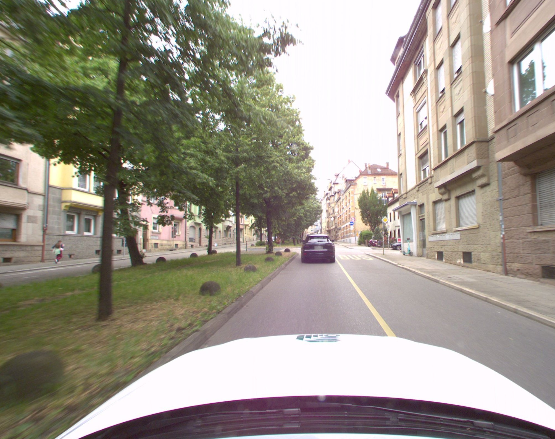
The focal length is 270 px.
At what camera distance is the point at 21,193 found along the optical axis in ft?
60.6

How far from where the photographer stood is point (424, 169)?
16.5 meters

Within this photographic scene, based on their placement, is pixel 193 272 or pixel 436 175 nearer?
pixel 193 272

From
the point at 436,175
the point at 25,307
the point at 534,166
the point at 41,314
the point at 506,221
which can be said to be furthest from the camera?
the point at 436,175

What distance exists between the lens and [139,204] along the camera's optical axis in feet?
38.9

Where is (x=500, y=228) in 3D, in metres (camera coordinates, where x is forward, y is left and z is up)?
(8.63, -8.07, -0.31)

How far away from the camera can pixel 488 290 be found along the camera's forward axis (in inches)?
241

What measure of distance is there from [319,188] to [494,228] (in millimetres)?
10486

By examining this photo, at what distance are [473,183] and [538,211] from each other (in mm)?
3467

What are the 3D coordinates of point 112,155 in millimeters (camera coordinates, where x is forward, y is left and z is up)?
(5193, 2812, 1089)

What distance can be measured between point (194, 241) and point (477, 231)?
124 feet

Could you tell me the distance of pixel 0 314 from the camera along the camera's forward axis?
5.24 m

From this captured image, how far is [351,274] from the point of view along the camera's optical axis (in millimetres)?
10061

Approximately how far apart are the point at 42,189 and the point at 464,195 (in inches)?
1015

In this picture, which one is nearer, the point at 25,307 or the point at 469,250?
the point at 25,307

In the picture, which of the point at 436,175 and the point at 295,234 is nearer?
the point at 436,175

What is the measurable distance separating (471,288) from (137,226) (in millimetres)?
11607

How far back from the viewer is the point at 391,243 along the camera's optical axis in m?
35.7

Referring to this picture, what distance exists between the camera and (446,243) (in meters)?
12.8

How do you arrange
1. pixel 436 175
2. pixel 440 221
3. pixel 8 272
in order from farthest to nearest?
1. pixel 8 272
2. pixel 440 221
3. pixel 436 175

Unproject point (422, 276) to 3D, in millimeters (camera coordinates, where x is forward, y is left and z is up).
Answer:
(9547, -5590, -2173)

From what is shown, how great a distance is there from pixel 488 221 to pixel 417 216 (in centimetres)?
758

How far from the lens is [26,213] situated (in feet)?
63.6
